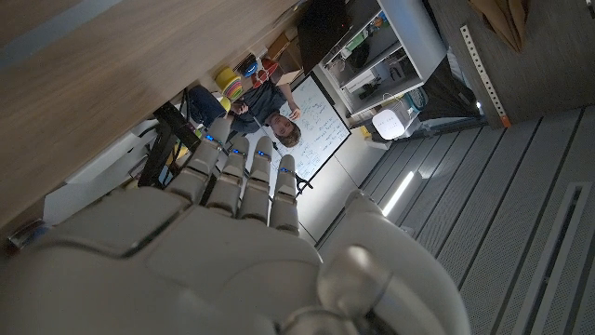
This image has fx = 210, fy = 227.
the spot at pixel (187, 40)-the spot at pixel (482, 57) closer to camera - the spot at pixel (187, 40)
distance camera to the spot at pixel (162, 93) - 0.376 m
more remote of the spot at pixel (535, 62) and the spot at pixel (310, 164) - the spot at pixel (310, 164)
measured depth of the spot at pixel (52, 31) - 0.168 m
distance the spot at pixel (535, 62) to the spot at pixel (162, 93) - 2.075 m
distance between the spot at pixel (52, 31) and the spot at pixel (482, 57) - 2.095 m
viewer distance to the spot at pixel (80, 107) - 0.254 m
